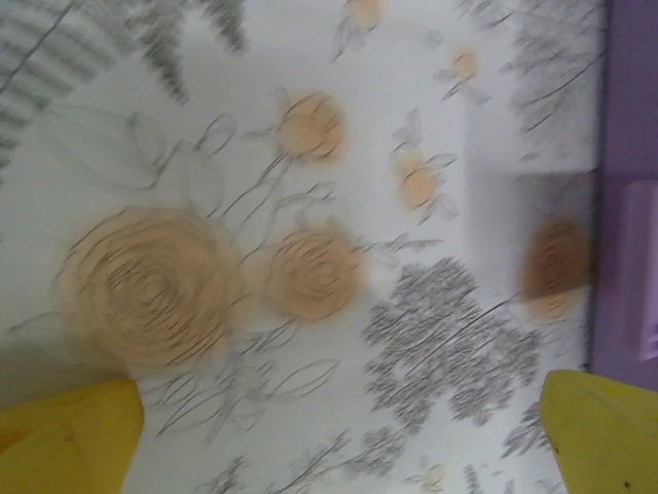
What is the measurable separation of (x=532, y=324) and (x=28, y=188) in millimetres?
166

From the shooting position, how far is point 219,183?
0.098 m

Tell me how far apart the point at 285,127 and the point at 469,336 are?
96 mm

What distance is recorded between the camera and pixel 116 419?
86mm

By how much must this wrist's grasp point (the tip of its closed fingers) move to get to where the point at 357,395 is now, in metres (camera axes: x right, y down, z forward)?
(0.006, 0.011, 0.030)

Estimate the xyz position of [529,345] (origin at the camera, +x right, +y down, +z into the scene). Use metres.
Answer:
(0.078, 0.039, 0.158)

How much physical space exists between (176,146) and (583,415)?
0.104 metres

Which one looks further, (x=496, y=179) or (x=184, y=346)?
(x=496, y=179)

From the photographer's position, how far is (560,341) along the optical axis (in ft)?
0.547

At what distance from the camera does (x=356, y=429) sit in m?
0.125

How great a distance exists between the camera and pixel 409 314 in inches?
5.09

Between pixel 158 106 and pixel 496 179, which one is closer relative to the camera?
pixel 158 106

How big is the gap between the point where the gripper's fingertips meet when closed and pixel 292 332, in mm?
25

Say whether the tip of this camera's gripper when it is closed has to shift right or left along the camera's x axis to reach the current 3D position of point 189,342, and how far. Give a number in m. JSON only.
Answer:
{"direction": "left", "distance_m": 0.037}

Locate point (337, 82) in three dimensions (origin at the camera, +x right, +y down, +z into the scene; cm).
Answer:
(0.1, -4.5, 10.9)

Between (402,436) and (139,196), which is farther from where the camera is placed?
(402,436)

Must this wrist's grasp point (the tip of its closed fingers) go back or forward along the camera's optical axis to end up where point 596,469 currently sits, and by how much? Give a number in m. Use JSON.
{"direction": "back", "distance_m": 0.018}

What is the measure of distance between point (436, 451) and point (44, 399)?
0.121 metres

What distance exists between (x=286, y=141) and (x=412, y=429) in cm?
10.3

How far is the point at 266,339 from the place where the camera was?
10.9 cm

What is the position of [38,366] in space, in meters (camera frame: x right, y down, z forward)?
(-0.064, 0.026, 0.086)

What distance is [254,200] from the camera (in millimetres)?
103

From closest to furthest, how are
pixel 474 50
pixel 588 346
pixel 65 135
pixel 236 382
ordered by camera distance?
1. pixel 65 135
2. pixel 236 382
3. pixel 474 50
4. pixel 588 346

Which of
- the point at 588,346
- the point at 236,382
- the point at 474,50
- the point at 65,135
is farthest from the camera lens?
the point at 588,346

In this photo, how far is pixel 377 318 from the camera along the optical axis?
0.124 meters

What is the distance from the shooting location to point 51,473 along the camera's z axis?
67 millimetres
